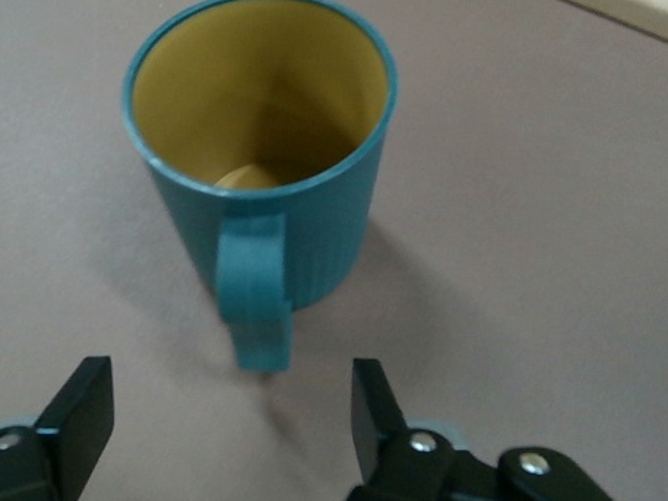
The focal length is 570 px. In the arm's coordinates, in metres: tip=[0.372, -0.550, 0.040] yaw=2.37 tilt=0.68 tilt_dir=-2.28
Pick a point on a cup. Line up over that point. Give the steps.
Cup: pixel (262, 146)
Going straight down, the gripper lands at: (246, 435)
Offset right in the image: about 0.009 m
Offset up in the image: about 0.119 m
Image right, in the arm's axes = (cos(yaw), sin(yaw)) = (cos(2.37), sin(2.37)) = (-0.717, 0.697)
Image up, in the arm's axes = (-sin(yaw), cos(yaw)) = (-0.697, -0.717)
Move = offset right * image right + offset up * image up = 0.009 * (-0.717, 0.697) + 0.119 * (-0.697, -0.717) = (-0.089, -0.079) m
Goal = tip + move = (0.372, -0.550) + (-0.089, -0.079) = (0.283, -0.629) m
Length of the move = sqrt((-0.089)^2 + (-0.079)^2) = 0.119 m
Lined up already (within 0.02 m)? 0.119 >= 0.02, so no
